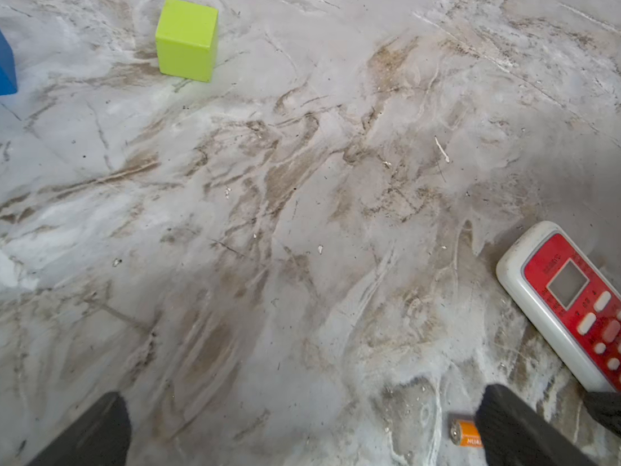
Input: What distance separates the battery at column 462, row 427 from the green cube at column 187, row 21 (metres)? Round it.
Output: 0.24 metres
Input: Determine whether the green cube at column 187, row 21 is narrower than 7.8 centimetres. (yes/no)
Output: Yes
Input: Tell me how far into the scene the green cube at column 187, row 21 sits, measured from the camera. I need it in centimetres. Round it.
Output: 22 centimetres
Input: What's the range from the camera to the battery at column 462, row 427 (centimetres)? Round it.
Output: 18 centimetres
